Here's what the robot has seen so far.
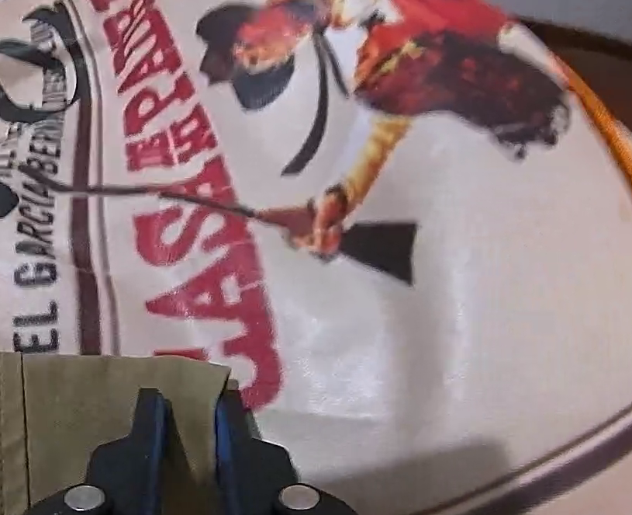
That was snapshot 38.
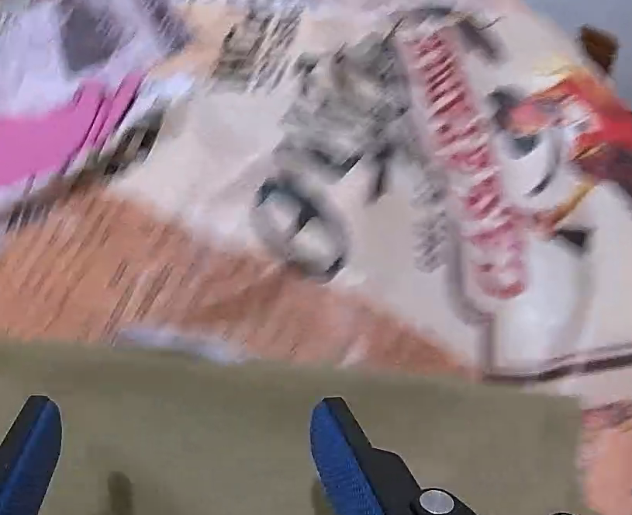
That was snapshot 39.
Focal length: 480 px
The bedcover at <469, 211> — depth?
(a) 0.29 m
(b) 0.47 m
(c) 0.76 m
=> a
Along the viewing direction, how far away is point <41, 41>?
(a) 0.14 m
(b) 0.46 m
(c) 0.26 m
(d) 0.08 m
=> b
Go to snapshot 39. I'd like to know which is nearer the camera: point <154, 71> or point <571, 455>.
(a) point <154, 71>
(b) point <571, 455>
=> b
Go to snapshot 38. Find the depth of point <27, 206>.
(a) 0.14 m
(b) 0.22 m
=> a
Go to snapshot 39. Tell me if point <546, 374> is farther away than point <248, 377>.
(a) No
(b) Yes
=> b
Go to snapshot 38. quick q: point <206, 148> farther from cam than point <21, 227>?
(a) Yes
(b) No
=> a
